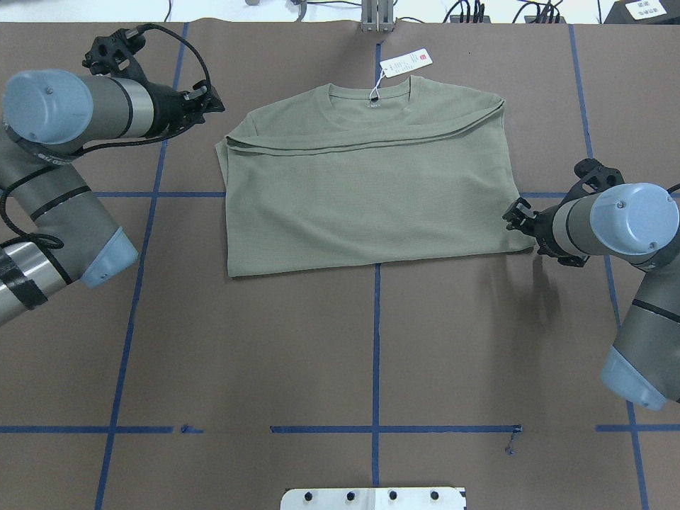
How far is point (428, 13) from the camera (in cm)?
119.0
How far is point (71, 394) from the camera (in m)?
0.767
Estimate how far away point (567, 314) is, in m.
0.824
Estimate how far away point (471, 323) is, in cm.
81.8
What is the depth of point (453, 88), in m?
0.974
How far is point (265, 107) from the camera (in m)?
0.959
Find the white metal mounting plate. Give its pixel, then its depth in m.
(414, 498), 0.709 m
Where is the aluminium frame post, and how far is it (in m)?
(377, 15), 0.992 m
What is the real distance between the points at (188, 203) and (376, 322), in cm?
40.4
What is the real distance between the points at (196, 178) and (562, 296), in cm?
67.9
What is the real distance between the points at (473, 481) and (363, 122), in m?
0.648
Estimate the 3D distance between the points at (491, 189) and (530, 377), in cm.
32.7
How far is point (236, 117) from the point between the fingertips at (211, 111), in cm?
12.9
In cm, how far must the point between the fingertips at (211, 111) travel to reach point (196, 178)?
13.6
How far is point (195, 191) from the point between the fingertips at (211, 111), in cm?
15.2
